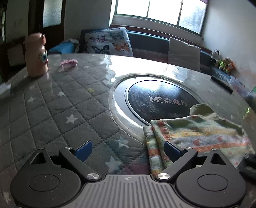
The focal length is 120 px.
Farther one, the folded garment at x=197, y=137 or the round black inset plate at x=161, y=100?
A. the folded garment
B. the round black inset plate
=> B.
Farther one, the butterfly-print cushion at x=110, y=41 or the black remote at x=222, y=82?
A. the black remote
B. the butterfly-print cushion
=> B.
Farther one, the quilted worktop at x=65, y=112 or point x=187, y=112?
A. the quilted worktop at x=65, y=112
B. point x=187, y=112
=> B.
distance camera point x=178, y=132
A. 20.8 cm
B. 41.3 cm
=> A.
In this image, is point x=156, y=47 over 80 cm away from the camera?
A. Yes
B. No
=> A.
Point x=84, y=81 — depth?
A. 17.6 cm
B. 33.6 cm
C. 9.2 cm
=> B.
